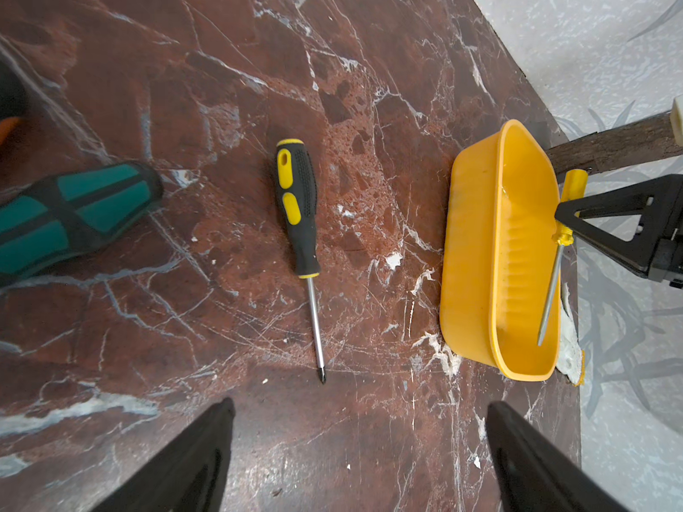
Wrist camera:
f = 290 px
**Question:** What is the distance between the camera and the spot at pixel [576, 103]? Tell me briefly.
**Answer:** About 57.6 centimeters from the camera.

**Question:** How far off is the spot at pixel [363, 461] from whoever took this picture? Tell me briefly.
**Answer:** Maybe 22.6 centimeters.

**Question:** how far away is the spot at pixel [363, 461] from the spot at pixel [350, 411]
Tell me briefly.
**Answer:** Somewhere around 4.0 centimeters.

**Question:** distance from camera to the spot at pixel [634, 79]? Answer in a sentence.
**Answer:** I'd say 50.4 centimeters.

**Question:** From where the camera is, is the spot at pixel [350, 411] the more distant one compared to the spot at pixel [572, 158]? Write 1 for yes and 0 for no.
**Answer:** 0

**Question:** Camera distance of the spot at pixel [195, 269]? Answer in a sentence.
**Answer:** The camera is 16.7 centimeters from the spot at pixel [195, 269].

